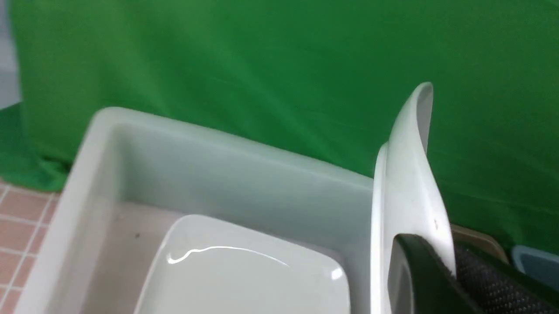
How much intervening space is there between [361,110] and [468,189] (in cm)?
21.3

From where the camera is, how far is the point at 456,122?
447 millimetres

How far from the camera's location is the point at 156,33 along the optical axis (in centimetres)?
37.8

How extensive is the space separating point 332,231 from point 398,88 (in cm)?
23.3

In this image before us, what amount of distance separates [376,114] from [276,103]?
11.3cm

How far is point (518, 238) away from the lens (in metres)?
0.621

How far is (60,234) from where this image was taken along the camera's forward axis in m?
0.333

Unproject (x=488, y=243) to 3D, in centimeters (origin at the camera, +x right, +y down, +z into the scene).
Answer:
(32.2, 12.6, 61.5)

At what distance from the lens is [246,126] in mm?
465

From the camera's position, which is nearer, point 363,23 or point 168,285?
point 363,23

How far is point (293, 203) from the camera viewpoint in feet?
1.688

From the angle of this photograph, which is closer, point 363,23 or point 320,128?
point 363,23

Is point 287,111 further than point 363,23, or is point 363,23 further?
point 287,111

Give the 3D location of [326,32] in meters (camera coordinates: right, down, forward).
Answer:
(0.043, -0.122, 0.370)

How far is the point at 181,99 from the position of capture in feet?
1.438

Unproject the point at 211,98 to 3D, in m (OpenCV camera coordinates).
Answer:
(-0.077, -0.070, 0.436)

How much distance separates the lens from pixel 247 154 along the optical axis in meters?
0.455

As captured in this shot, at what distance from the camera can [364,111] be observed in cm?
44.1

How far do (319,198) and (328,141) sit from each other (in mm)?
77

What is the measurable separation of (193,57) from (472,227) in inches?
18.95

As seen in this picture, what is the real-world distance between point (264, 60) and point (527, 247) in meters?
0.535
